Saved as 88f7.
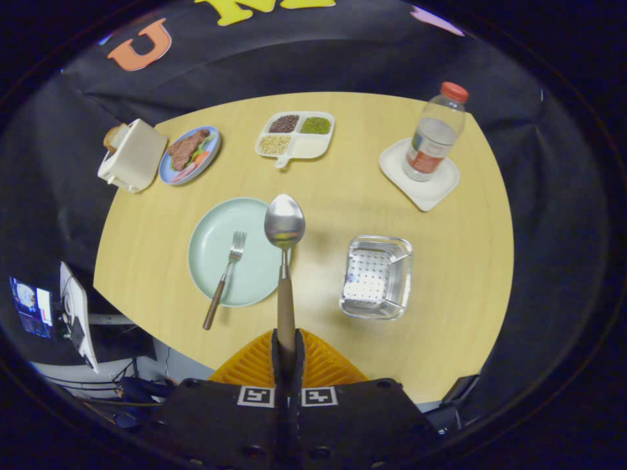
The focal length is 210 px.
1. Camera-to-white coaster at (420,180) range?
12.6 inches
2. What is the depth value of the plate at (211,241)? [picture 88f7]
14.1 inches
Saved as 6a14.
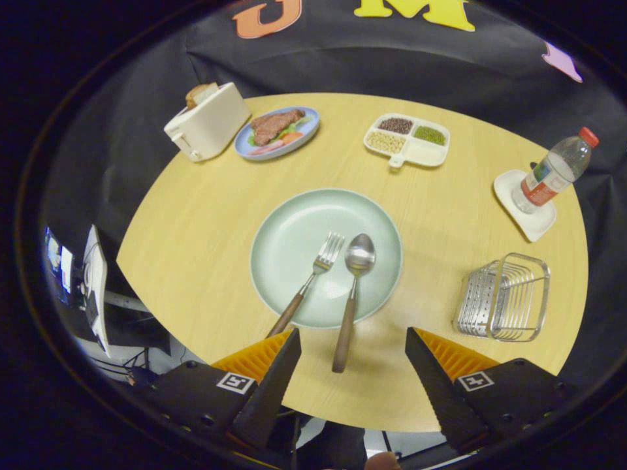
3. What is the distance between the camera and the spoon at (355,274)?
9.6 inches
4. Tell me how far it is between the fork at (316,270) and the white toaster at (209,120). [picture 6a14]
16.7 inches
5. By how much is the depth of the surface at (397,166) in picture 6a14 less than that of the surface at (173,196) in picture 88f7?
5.1 inches
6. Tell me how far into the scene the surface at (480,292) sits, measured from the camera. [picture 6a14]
7.1 inches
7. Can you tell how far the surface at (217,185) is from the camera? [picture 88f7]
16.0 inches
